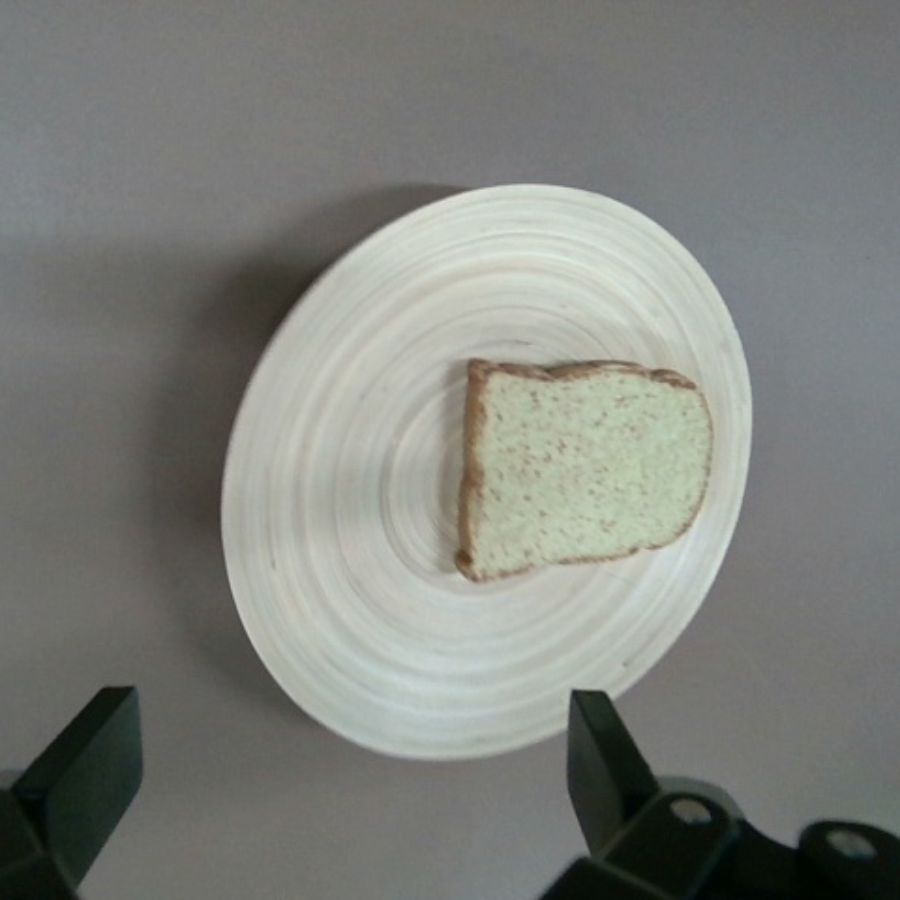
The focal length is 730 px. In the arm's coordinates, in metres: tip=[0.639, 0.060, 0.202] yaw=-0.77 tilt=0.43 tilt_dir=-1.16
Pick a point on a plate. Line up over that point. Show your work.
Plate: at (420, 664)
Going straight down, the gripper lands at: (224, 517)
Gap right in the image ≈ 0.102 m
Gap up in the image ≈ -0.108 m
Image right, in the arm's axes = (cos(yaw), sin(yaw)) = (cos(-0.77), sin(-0.77)) = (0.718, -0.696)
Image up, in the arm's axes = (-sin(yaw), cos(yaw)) = (0.696, 0.718)
Move = gap right * image right + gap up * image up = 0.102 * (0.718, -0.696) + (-0.108) * (0.696, 0.718) = (-0.002, -0.149) m
Target = tip + move = (0.639, 0.060) + (-0.002, -0.149) = (0.637, -0.089) m
Distance to move = sqrt((-0.002)^2 + (-0.149)^2) = 0.149 m
Lined up before moving (within 0.02 m)? 0.149 >= 0.02, so no
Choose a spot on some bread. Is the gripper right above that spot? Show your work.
Bread: at (587, 454)
Going straight down, the gripper lands at: (224, 517)
Gap right in the image ≈ 0.193 m
Gap up in the image ≈ 0.005 m
Image right, in the arm's axes = (cos(yaw), sin(yaw)) = (cos(-0.77), sin(-0.77)) = (0.718, -0.696)
Image up, in the arm's axes = (-sin(yaw), cos(yaw)) = (0.696, 0.718)
Move = gap right * image right + gap up * image up = 0.193 * (0.718, -0.696) + 0.005 * (0.696, 0.718) = (0.142, -0.131) m
Target = tip + move = (0.639, 0.060) + (0.142, -0.131) = (0.781, -0.071) m
Distance to move = sqrt(0.142^2 + (-0.131)^2) = 0.193 m
Lined up (within 0.02 m)? 0.193 >= 0.02, so no
